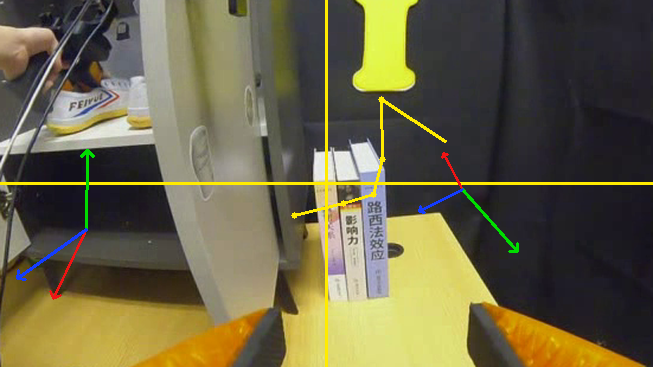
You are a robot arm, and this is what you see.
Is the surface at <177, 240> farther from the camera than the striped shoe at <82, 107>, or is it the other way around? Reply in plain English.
The surface at <177, 240> lies farther out.
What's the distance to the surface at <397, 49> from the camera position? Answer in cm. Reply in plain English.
85.5 cm, roughly.
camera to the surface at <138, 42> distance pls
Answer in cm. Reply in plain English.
I'd say 64.6 cm.
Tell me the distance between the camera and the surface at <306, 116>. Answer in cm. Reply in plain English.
Estimated at 88.3 cm.
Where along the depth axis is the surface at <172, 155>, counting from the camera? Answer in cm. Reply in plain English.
19.4 cm.
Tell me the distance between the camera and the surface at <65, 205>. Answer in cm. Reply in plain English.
It's roughly 65.4 cm from the lens.
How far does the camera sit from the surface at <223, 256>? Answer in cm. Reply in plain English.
25.3 cm from the camera.
